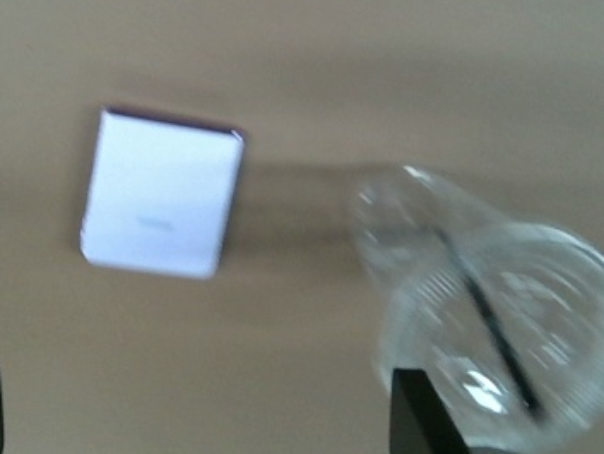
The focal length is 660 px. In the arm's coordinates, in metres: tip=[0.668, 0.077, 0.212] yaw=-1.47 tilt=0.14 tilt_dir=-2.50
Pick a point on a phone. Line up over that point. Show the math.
Phone: at (161, 196)
Going straight down, the gripper lands at: (196, 165)
Error right in the picture ≈ -0.020 m
Error up in the picture ≈ -0.017 m
Picture right, in the arm's axes = (cos(yaw), sin(yaw)) = (cos(-1.47), sin(-1.47)) = (0.101, -0.995)
Picture up, in the arm's axes = (-sin(yaw), cos(yaw)) = (0.995, 0.101)
Move = error right × picture right + error up × picture up = -0.020 × (0.101, -0.995) + (-0.017) × (0.995, 0.101) = (-0.019, 0.018) m
New position = tip + move = (0.668, 0.077) + (-0.019, 0.018) = (0.649, 0.095) m
Length of the move = √((-0.019)² + 0.018²) = 0.026 m
Lined up before moving (within 0.02 m)? 0.026 ≥ 0.02, so no
